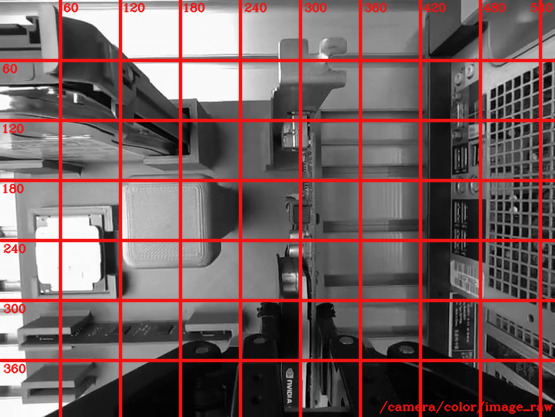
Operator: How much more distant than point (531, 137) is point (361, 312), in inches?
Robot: About 4 inches.
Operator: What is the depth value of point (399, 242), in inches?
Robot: That's 10 inches.
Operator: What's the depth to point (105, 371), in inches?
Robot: Around 10 inches.
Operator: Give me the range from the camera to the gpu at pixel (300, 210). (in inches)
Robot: 6 inches or so.
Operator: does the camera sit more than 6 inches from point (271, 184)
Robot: Yes.
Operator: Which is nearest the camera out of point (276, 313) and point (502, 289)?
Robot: That's point (276, 313).
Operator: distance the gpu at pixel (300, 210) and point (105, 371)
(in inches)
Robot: That's roughly 8 inches.
